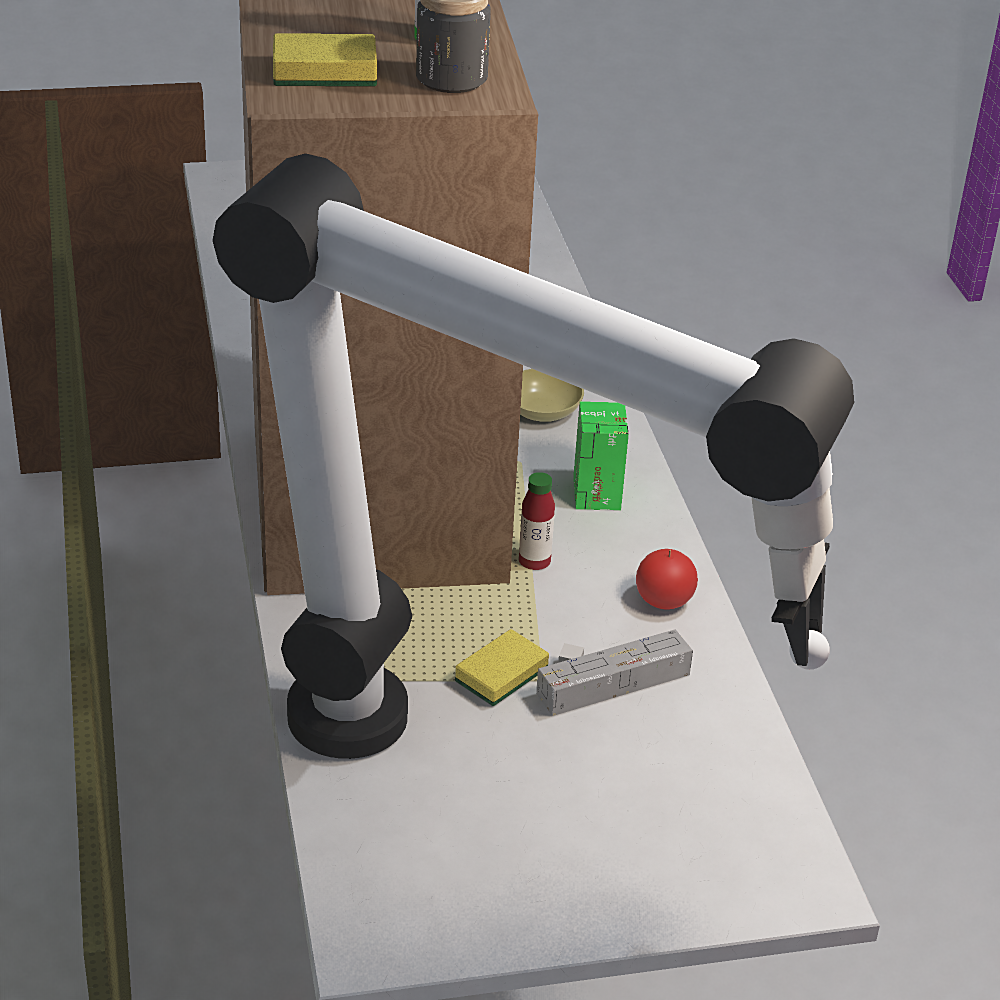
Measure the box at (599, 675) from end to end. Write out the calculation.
True span ≈ 19.5 cm
Edges: (537, 694), (690, 649)
Span in the image = √((690 − 537)² + (694 − 649)²) = 159 px
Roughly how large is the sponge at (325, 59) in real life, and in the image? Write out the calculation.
True span ≈ 11.3 cm
Edges: (273, 59), (376, 60)
Span in the image = √((376 − 273)² + (60 − 59)²) = 103 px
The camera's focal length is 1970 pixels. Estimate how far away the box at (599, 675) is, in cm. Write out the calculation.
Depth = focal length × true span / span in the image = 1970 × 19.5 / 159 = 241.6 cm
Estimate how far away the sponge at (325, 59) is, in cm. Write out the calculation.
Depth = focal length × true span / span in the image = 1970 × 11.3 / 103 = 216.1 cm
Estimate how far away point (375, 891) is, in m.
2.112
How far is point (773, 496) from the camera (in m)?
1.814
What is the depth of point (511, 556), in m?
2.512
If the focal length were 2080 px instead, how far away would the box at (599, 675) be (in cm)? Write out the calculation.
Depth = focal length × true span / span in the image = 2080 × 19.5 / 159 = 255.1 cm
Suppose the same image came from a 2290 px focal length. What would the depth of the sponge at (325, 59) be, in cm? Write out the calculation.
Depth = focal length × true span / span in the image = 2290 × 11.3 / 103 = 251.2 cm
